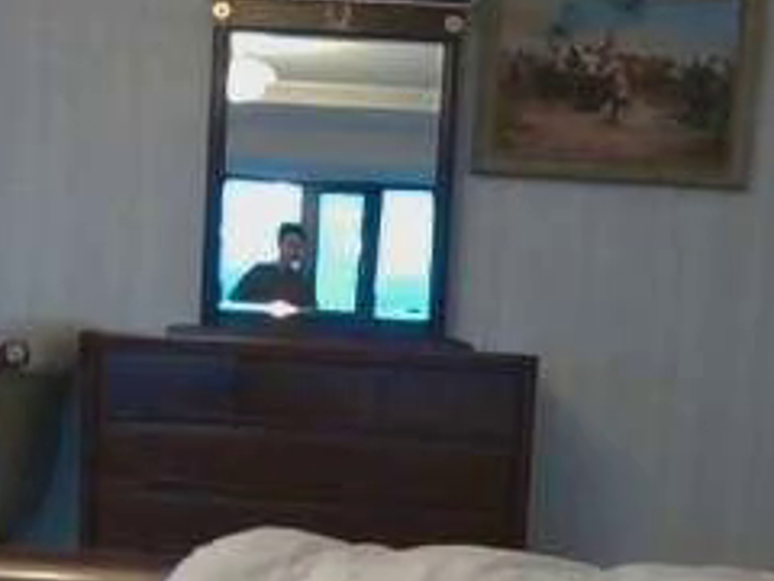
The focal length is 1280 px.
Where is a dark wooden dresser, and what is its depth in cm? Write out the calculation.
Position in the image: (214, 437)
Endpoints: (83, 442), (531, 453)
Apparent size = √((531 − 83)² + (453 − 442)²) = 448 px
Actual size ≈ 113.2 cm
Distance from the camera = focal length × actual size ÷ apparent size = 1280 × 113.2 ÷ 448 = 323.4 cm
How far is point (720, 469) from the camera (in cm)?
376.1
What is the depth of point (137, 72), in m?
3.596
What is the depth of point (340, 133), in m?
3.605
